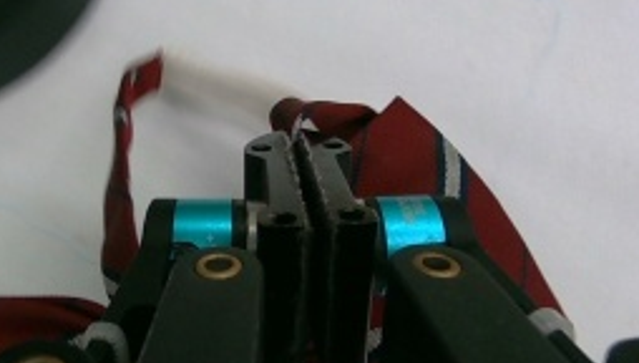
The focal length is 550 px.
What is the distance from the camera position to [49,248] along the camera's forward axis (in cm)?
16.5

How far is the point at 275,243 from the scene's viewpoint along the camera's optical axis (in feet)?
0.27

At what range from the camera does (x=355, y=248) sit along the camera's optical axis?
0.08 m

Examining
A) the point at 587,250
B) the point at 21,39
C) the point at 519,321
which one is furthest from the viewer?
the point at 587,250

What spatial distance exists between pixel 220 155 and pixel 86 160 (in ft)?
0.15

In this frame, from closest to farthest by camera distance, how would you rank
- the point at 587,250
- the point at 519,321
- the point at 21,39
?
the point at 519,321, the point at 21,39, the point at 587,250

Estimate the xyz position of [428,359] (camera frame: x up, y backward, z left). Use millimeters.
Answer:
(-20, -64, -12)

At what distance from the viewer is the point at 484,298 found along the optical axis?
0.222 ft

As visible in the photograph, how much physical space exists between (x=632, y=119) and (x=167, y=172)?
6.19 inches

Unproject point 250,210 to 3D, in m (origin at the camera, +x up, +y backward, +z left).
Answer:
(-0.005, -0.090, 0.012)

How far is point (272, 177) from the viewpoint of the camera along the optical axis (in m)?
0.10

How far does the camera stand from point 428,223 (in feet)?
0.29

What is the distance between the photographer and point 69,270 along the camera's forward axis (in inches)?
6.47

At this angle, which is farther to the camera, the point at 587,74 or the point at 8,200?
the point at 587,74

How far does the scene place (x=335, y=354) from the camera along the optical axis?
0.291 feet

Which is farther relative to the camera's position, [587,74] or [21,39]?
[587,74]

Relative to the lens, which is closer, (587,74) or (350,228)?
(350,228)

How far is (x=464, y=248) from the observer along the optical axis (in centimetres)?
8.6

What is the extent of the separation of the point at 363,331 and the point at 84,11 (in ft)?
0.51

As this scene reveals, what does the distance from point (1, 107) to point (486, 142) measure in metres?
0.17

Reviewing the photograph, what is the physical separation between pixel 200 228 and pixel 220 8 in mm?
126

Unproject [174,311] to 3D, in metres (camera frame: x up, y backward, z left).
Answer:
(-0.015, -0.060, 0.016)

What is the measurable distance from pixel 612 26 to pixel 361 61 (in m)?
0.09
